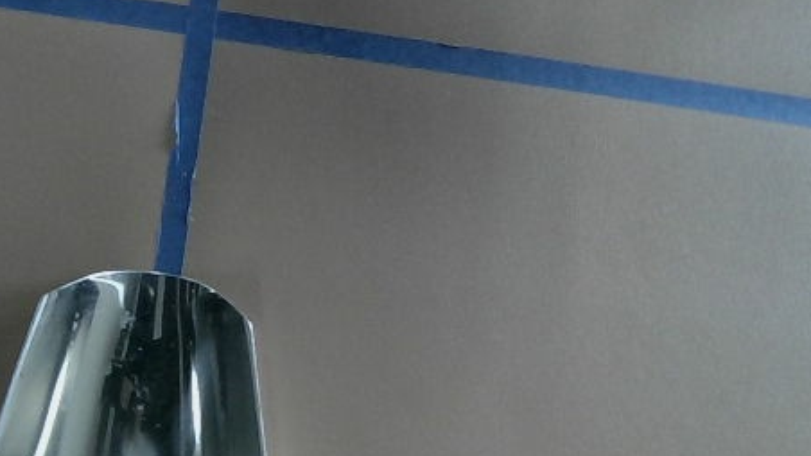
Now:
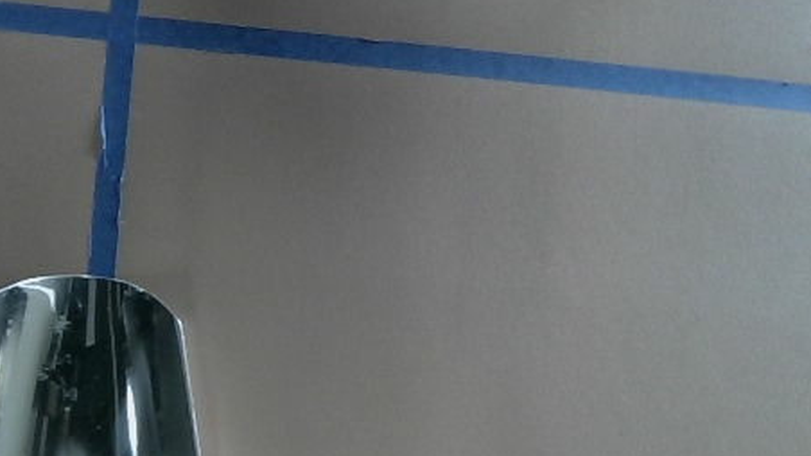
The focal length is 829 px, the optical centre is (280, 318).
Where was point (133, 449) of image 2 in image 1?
[197, 448]
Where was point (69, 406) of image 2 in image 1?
[141, 403]
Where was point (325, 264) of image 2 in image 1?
[394, 271]
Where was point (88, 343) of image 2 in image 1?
[155, 340]
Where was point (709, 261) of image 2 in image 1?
[782, 285]
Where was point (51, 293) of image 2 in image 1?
[121, 288]
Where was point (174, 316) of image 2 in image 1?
[244, 317]
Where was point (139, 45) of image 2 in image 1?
[217, 41]
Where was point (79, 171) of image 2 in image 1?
[152, 166]
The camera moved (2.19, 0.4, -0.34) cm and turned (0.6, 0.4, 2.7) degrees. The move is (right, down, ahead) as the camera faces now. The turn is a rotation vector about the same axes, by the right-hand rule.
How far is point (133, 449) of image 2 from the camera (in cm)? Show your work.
Match in image 1: (197, 448)
Lens distortion: small
Without the rotation = (197, 448) rotated by (-0.6, -0.4, -2.7) degrees = (197, 461)
Parallax in x = 197 − 133 = 64 px
Pixels from centre = 197 − 280 = -83 px
Depth = (focal length × move right − pixels from centre × move ahead) ÷ parallax = (829 × 2.19 − (-83) × (-0.34)) ÷ 64 = (1815.51 − 28.22) ÷ 64 = 1787.29 ÷ 64 = 27.9 cm
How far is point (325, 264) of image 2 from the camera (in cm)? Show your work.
Match in image 1: (394, 271)
Lens distortion: small
Without the rotation = (394, 271) rotated by (-0.6, -0.4, -2.7) degrees = (386, 275)
Parallax in x = 386 − 325 = 61 px
Pixels from centre = 386 − 280 = 106 px
Depth = (focal length × move right − pixels from centre × move ahead) ÷ parallax = (829 × 2.19 − 106 × (-0.34)) ÷ 61 = (1815.51 − (-36.04)) ÷ 61 = 1851.55 ÷ 61 = 30.4 cm
